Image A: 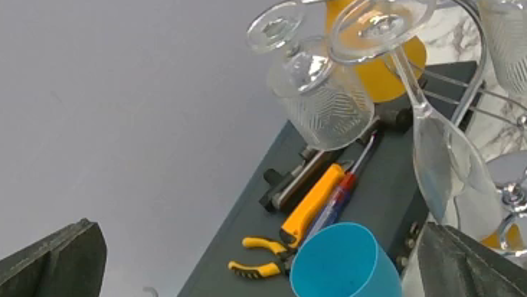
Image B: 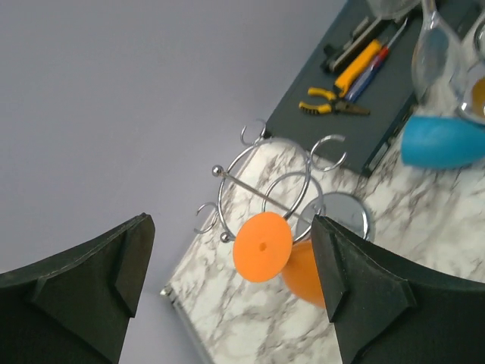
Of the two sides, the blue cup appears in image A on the right.
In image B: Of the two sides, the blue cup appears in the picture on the right.
